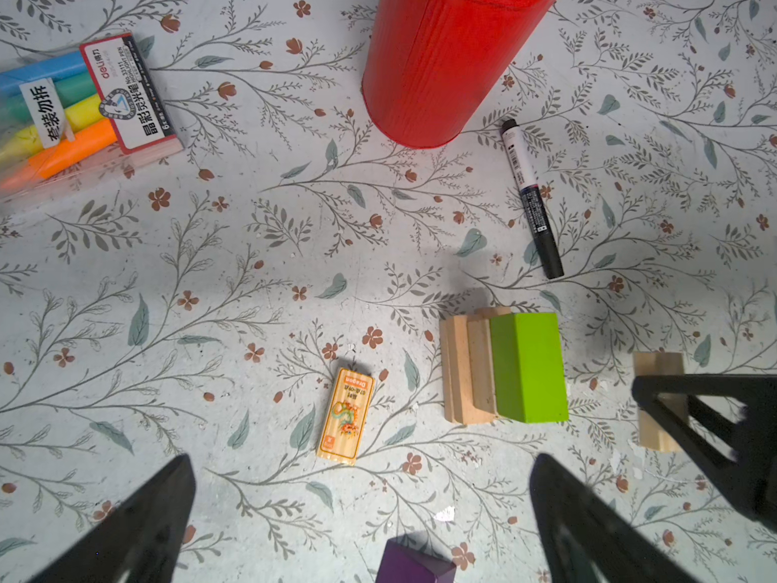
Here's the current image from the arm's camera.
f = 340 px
**Question:** If a curtain were drawn across the photo starting from the right edge, would the grooved block at (x=651, y=363) be hidden before the centre is?
**Answer:** yes

**Question:** To move the lime-green block at (x=527, y=346) off the picture by the shortest route, should it be slid left or right?
**Answer:** right

**Question:** Suppose the grooved block at (x=651, y=363) stays put and the lime-green block at (x=527, y=346) is blown away from it. Would the lime-green block at (x=527, y=346) drift to the right in the photo?
**Answer:** no

